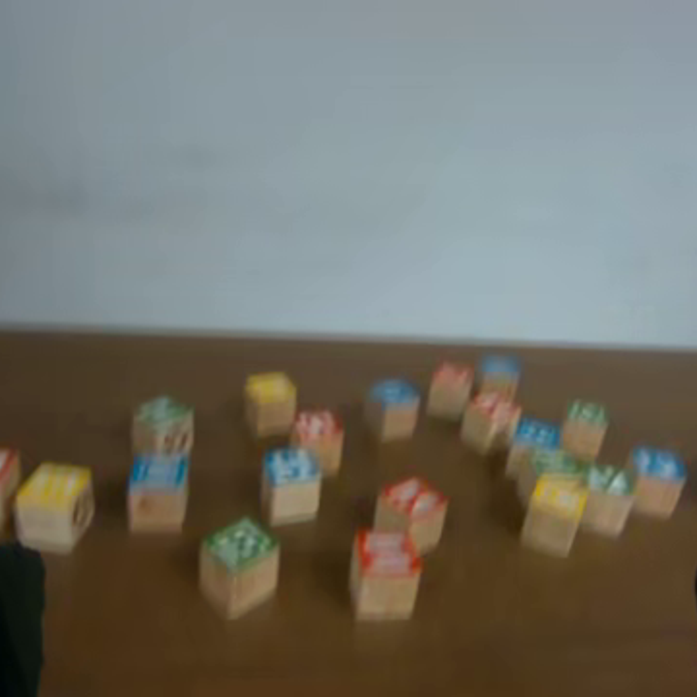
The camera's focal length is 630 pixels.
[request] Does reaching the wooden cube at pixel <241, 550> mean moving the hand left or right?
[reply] left
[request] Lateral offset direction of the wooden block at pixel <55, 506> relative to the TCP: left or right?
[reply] left
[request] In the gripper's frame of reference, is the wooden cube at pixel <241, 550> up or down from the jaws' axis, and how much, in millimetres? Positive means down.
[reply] 162
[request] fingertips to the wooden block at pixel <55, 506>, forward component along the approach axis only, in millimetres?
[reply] 196
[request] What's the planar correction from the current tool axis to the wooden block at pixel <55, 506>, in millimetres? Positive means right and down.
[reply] [-160, 153]
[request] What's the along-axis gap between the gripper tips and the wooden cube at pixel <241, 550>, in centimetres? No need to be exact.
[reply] 17
